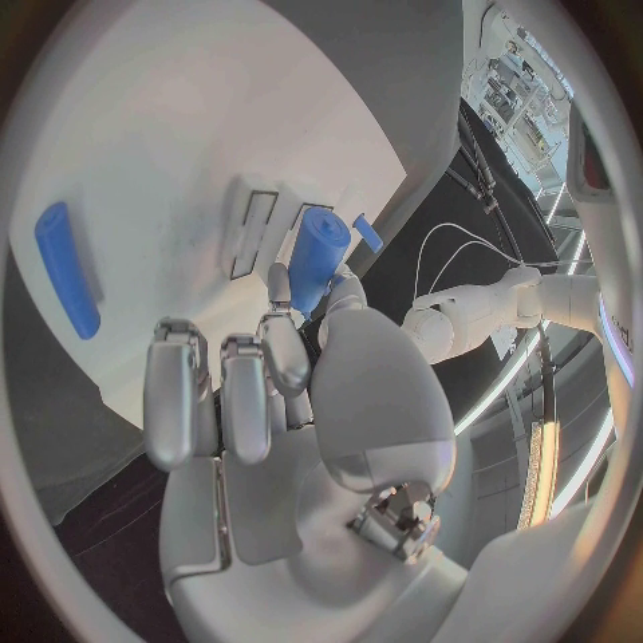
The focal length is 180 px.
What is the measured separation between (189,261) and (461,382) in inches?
50.57

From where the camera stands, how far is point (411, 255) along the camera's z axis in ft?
2.027

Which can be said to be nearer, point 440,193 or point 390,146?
point 390,146

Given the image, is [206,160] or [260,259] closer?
[206,160]

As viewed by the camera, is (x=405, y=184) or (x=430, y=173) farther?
(x=430, y=173)

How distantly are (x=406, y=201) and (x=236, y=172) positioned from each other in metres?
0.429

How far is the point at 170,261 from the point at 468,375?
1.305 meters

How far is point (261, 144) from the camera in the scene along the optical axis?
0.235ft

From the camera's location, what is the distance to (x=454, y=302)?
0.918 ft

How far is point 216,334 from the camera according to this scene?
0.575 ft

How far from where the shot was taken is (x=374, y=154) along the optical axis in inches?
5.61

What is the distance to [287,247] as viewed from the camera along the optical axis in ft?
0.434

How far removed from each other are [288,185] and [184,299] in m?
0.093

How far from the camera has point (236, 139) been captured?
0.061 metres

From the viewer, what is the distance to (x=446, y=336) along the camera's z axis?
26.0 centimetres

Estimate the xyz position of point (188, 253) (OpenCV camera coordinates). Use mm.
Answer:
(-72, -31, 86)

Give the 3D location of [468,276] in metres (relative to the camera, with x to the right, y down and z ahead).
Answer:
(0.569, -0.132, 0.521)
